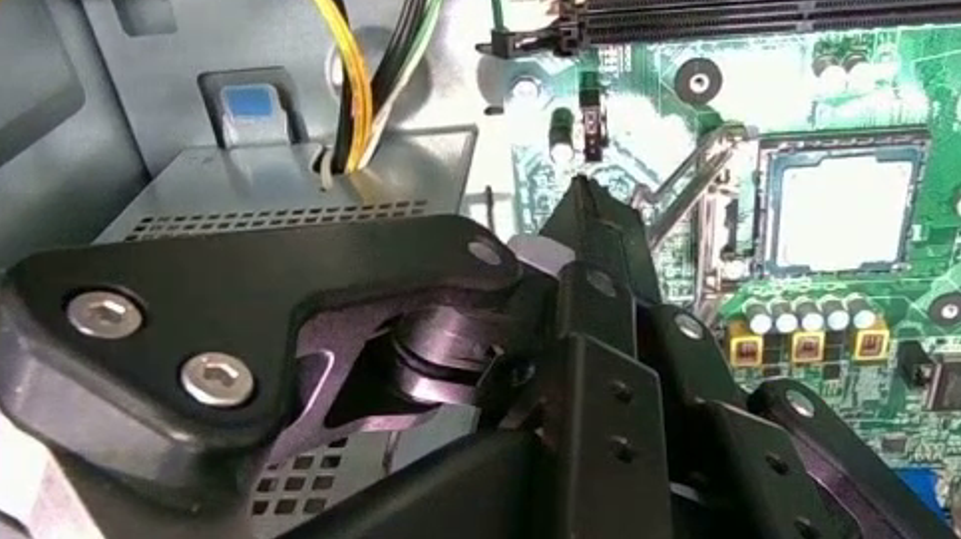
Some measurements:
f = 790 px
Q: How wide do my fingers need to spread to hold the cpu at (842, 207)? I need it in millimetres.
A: Close to 38 millimetres.
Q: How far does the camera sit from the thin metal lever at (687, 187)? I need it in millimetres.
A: Roughly 213 millimetres.
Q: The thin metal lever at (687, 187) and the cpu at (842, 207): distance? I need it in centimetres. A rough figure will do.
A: ~4 centimetres
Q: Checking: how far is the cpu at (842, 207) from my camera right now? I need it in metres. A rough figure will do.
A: About 0.21 metres from the camera.
